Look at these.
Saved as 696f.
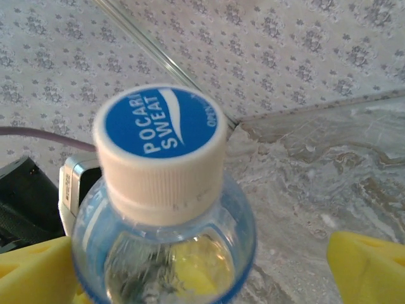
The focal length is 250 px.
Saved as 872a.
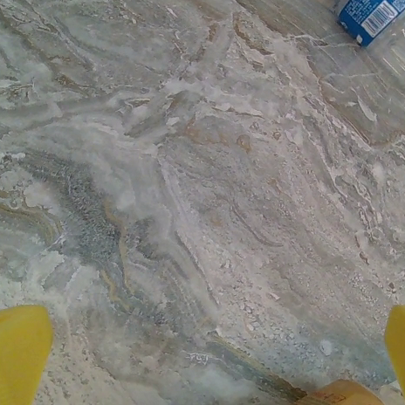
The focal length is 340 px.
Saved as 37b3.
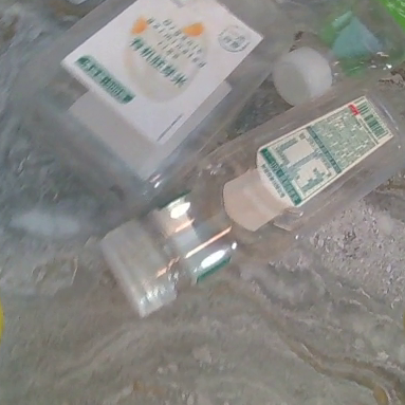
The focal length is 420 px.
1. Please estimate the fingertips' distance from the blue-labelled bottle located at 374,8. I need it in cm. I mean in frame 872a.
About 36.7 cm
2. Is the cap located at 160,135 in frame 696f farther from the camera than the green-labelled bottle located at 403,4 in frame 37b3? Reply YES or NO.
NO
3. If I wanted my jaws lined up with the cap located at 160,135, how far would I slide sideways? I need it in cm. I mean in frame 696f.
Left: 1.2 cm
